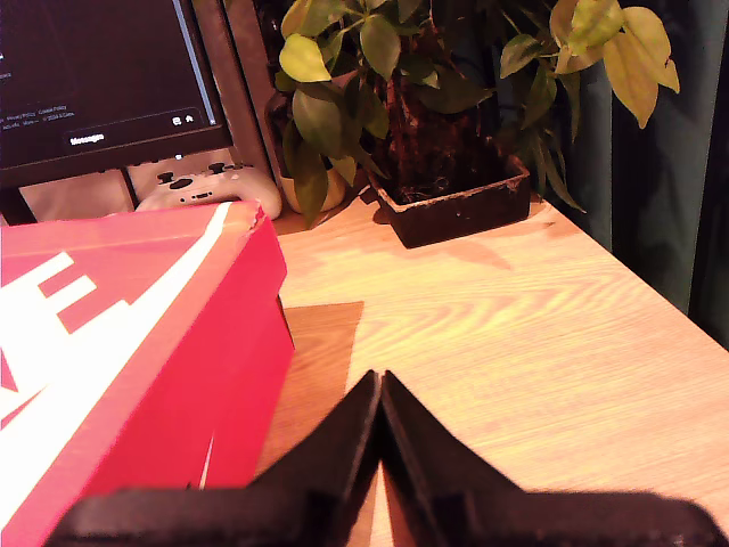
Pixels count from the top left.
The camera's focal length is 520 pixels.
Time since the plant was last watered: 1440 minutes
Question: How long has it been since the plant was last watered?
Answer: It has been 1440 minutes since the plant was last watered.

Question: Report the depth value at the spot at pixel (103, 284). Answer in centimeters. Roughly is fine. Leave out the unit.
Answer: 25

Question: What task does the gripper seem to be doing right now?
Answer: No clear task; it's holding nothing visible

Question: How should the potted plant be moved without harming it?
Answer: Hold the pot, keep it upright

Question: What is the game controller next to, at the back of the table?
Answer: The screen, just below it

